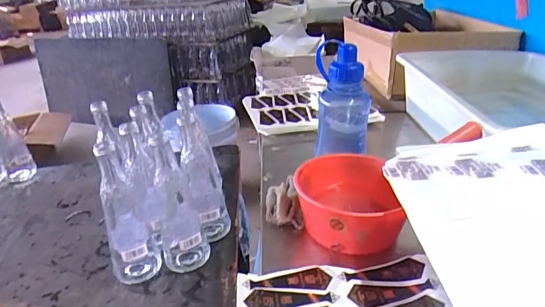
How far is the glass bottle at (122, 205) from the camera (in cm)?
58.1
